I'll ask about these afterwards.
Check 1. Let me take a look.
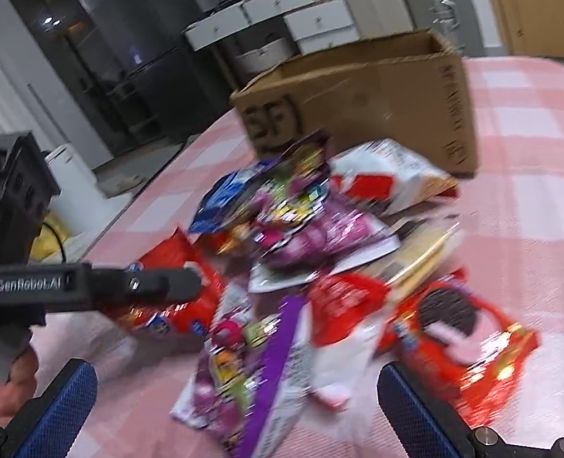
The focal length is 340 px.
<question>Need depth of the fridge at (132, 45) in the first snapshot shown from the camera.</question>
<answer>87.3 inches</answer>
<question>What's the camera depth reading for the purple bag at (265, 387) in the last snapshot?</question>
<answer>5.9 inches</answer>
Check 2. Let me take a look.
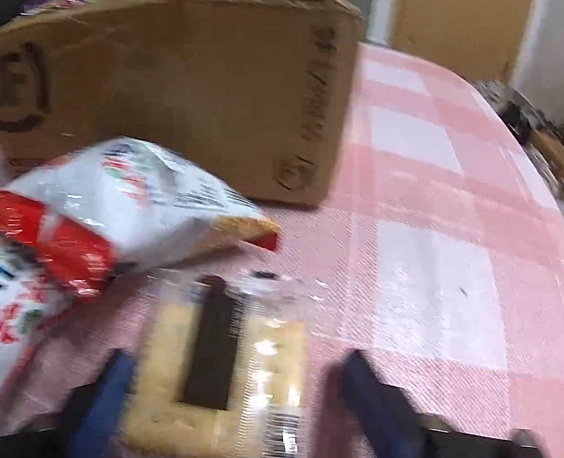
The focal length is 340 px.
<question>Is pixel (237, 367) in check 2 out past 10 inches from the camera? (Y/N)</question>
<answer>N</answer>
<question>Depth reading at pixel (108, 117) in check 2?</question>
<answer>5.6 inches</answer>
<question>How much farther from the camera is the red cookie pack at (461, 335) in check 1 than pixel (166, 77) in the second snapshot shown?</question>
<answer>0.9 inches</answer>
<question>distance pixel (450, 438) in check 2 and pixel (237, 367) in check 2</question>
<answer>2.8 inches</answer>
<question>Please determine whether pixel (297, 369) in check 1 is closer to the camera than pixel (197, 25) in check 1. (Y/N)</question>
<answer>Y</answer>
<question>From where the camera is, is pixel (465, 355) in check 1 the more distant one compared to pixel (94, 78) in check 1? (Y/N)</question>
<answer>N</answer>
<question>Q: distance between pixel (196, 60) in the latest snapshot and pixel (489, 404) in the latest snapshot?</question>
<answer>7.5 inches</answer>
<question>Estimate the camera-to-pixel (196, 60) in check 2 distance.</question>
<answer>4.9 inches</answer>
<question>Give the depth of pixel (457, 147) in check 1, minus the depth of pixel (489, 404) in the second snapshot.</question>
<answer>6.7 inches</answer>
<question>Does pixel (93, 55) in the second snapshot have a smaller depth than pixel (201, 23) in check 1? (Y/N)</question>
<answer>Y</answer>
